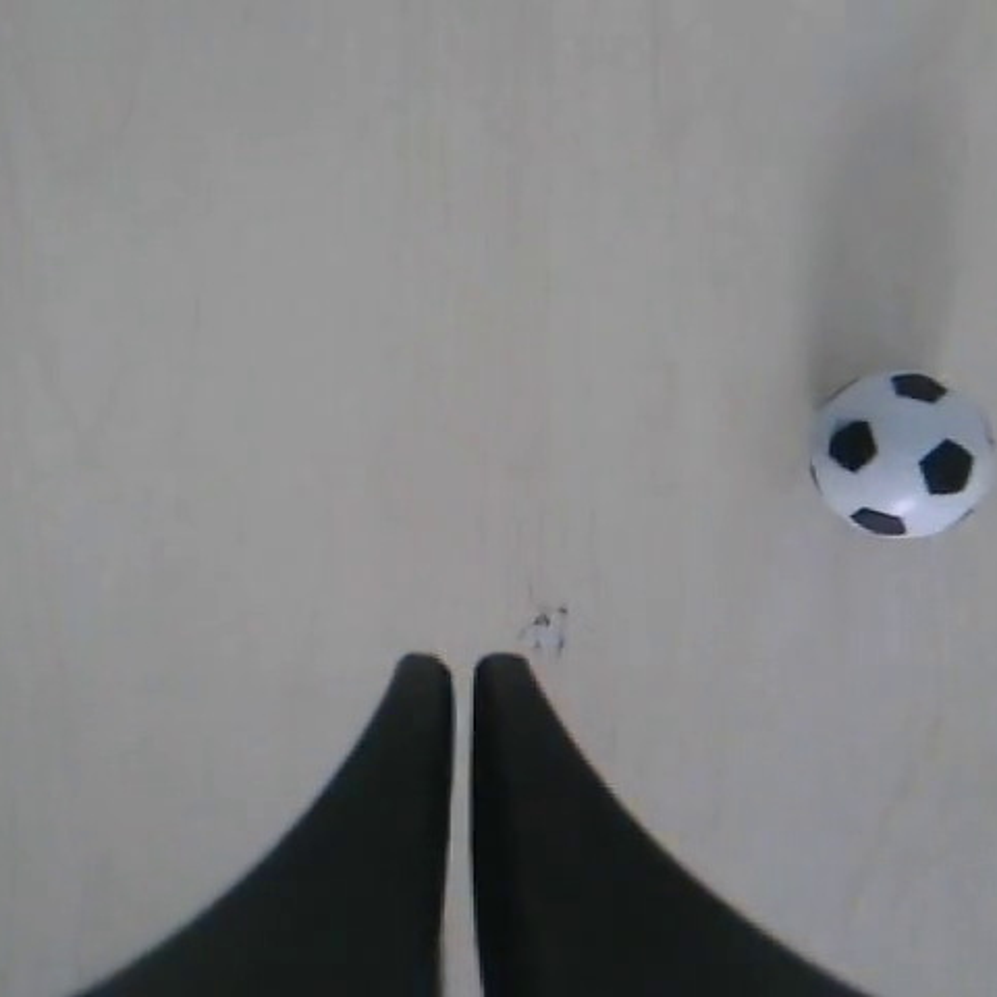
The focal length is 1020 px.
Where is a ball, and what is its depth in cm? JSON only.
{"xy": [900, 453], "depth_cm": 19.8}
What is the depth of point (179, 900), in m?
0.231
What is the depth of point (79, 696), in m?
0.225
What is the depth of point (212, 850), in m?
0.231
